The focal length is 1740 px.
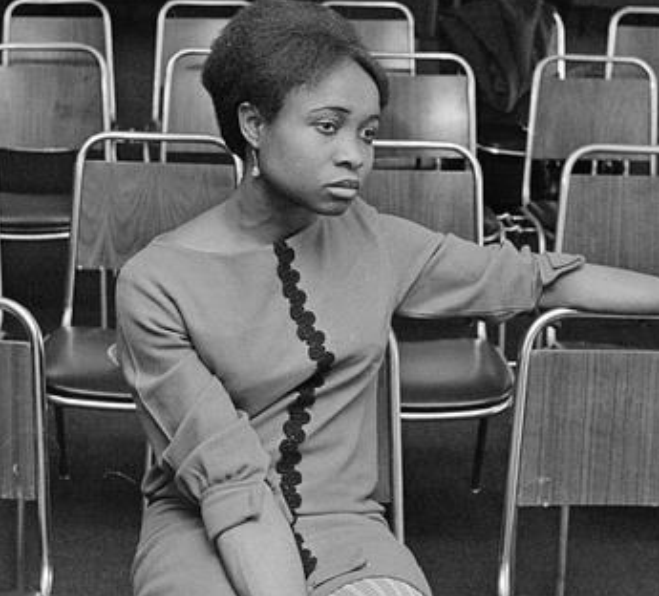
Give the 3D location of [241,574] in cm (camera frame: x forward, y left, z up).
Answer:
(215, 11, -34)

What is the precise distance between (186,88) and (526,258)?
8.55 ft

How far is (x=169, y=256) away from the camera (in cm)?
230

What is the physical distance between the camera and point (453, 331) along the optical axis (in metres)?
4.65

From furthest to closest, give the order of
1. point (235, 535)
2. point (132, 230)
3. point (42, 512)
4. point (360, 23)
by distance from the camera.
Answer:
point (360, 23)
point (132, 230)
point (42, 512)
point (235, 535)

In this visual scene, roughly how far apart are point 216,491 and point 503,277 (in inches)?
21.4

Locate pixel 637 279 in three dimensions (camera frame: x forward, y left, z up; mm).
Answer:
(2457, -431, 25)

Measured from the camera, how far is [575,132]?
15.8 ft

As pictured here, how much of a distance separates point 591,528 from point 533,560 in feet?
0.66

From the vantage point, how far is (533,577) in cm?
364

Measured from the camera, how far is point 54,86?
4896mm

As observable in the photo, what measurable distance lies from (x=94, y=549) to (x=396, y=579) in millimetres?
1493

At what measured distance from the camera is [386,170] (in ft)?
12.4

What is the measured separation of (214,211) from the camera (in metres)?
2.40

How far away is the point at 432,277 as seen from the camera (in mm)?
2444

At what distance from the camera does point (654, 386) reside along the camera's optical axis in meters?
2.61

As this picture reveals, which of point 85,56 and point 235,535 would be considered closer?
point 235,535

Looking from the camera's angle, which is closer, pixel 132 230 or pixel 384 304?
pixel 384 304

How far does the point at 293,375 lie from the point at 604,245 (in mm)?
1591

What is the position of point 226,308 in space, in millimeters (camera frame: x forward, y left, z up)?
(2298, 136, -14)

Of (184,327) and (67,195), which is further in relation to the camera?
(67,195)

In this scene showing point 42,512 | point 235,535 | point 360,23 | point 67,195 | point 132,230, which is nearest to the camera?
point 235,535

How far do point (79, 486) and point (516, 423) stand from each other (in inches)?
64.5
